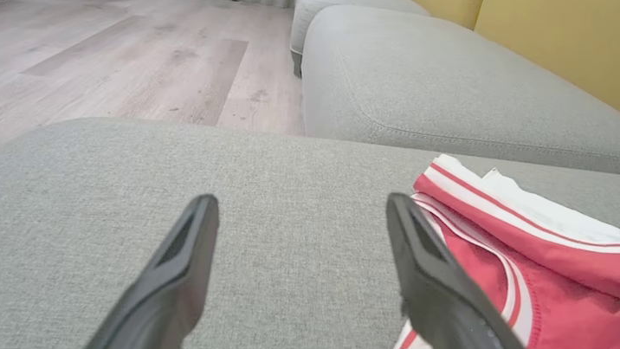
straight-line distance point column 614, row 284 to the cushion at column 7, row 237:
354 mm
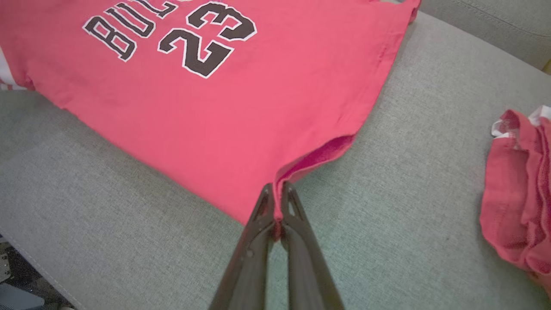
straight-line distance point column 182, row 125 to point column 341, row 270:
172 mm
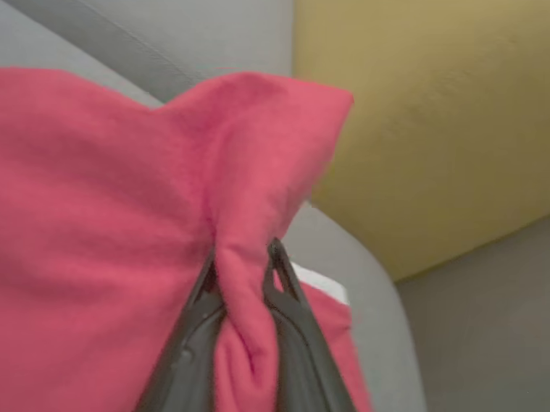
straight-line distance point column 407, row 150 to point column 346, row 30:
224 mm
